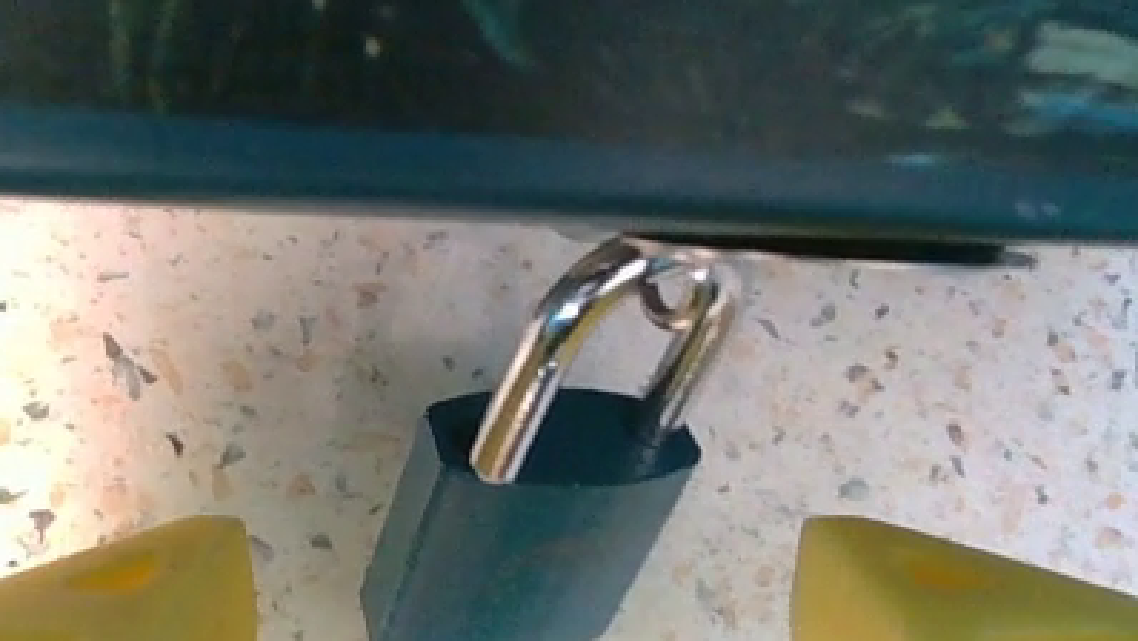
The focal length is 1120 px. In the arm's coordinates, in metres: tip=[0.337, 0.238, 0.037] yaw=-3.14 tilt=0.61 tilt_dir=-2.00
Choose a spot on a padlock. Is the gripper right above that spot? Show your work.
Padlock: pixel (538, 493)
Where the gripper would land: (513, 566)
Offset right in the picture ≈ 0.002 m
Offset up in the picture ≈ 0.006 m
Picture right, in the arm's axes = (cos(yaw), sin(yaw)) = (cos(-3.14), sin(-3.14)) = (-1.000, -0.002)
Picture up, in the arm's axes = (-sin(yaw), cos(yaw)) = (0.002, -1.000)
Move = offset right × picture right + offset up × picture up = 0.002 × (-1.000, -0.002) + 0.006 × (0.002, -1.000) = (-0.002, -0.006) m
New position = tip + move = (0.337, 0.238) + (-0.002, -0.006) = (0.335, 0.232) m
Length of the move = √((-0.002)² + (-0.006)²) = 0.006 m
Lined up (within 0.02 m)? 0.006 < 0.02, so yes
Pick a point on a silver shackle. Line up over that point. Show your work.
Silver shackle: pixel (627, 264)
Where the gripper would land: (513, 566)
Offset right in the picture ≈ 0.010 m
Offset up in the picture ≈ 0.025 m
Picture right, in the arm's axes = (cos(yaw), sin(yaw)) = (cos(-3.14), sin(-3.14)) = (-1.000, -0.002)
Picture up, in the arm's axes = (-sin(yaw), cos(yaw)) = (0.002, -1.000)
Move = offset right × picture right + offset up × picture up = 0.010 × (-1.000, -0.002) + 0.025 × (0.002, -1.000) = (-0.010, -0.025) m
New position = tip + move = (0.337, 0.238) + (-0.010, -0.025) = (0.327, 0.213) m
Length of the move = √((-0.010)² + (-0.025)²) = 0.027 m
Lined up to begin with (within 0.02 m)? 0.027 ≥ 0.02, so no
